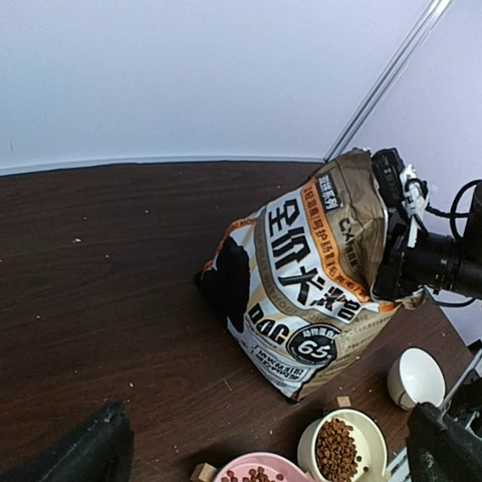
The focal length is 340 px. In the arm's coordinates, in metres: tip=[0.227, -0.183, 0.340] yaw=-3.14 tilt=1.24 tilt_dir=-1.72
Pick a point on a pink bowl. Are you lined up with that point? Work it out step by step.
Pink bowl: pixel (274, 464)
Where the gripper would land if lowered straight down: below the picture
Error right in the picture: about 0.143 m
Error up in the picture: about 0.039 m
Picture right, in the arm's axes = (cos(yaw), sin(yaw)) = (cos(-3.14), sin(-3.14)) = (-1.000, -0.002)
Picture up, in the arm's axes = (-sin(yaw), cos(yaw)) = (0.002, -1.000)
Move = error right * picture right + error up * picture up = 0.143 * (-1.000, -0.002) + 0.039 * (0.002, -1.000) = (-0.143, -0.039) m
Target = tip + move = (0.227, -0.183) + (-0.143, -0.039) = (0.084, -0.222) m
Distance to move = sqrt((-0.143)^2 + (-0.039)^2) = 0.148 m
Lined up (within 0.02 m)? 0.148 >= 0.02, so no
